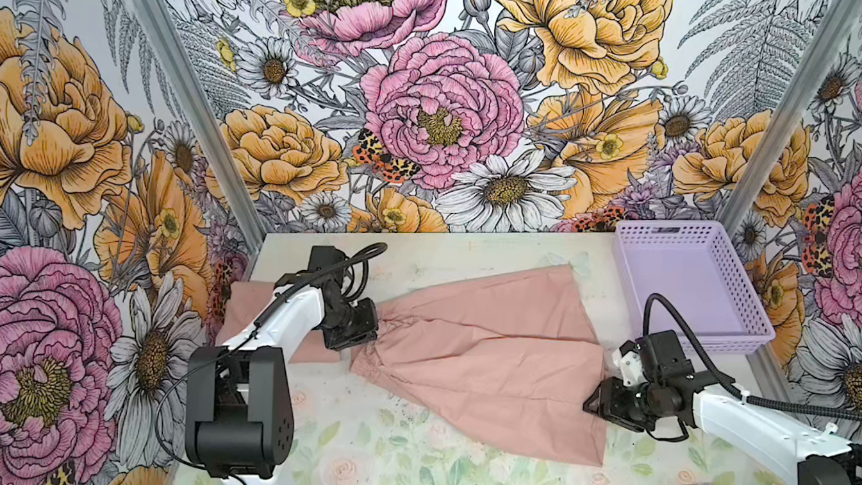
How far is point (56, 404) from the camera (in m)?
0.665
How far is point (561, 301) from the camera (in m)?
1.088
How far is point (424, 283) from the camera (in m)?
1.151
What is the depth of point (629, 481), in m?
0.858
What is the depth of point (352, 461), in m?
0.877
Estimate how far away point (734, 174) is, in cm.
114.6
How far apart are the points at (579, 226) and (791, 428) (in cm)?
80.5
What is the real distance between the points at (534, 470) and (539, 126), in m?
0.695
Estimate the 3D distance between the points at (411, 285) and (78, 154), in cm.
64.4
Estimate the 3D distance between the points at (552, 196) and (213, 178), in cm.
77.6
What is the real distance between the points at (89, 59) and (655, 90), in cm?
97.5
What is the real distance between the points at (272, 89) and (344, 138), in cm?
16.8
